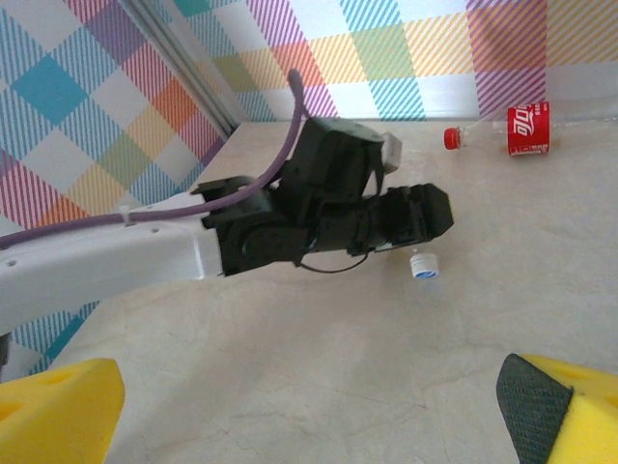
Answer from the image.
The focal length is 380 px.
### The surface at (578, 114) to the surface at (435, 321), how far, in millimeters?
346 mm.

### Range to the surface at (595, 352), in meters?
0.344 m.

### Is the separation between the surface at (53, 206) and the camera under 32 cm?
Nope.

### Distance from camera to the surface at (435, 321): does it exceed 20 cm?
Yep.

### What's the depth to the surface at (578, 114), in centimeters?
50.1 cm.

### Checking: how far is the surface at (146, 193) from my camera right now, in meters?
0.839 m.

